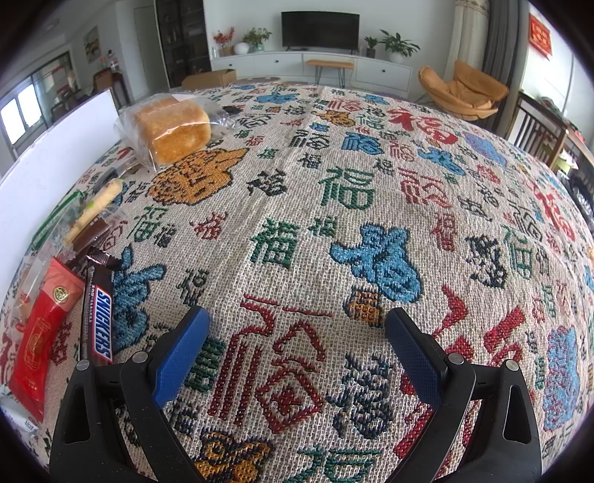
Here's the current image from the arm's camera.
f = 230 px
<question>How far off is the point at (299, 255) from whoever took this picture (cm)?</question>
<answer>The point at (299, 255) sits about 13.9cm away.</answer>
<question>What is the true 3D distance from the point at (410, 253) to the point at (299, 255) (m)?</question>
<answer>Best guess: 0.074m.</answer>
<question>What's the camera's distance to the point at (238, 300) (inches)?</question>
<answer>About 4.8in from the camera.</answer>
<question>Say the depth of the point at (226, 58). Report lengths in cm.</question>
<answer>It's 204.8cm away.</answer>
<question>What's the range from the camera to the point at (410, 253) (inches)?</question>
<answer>Roughly 5.4in.</answer>
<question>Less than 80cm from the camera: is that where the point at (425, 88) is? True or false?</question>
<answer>False</answer>
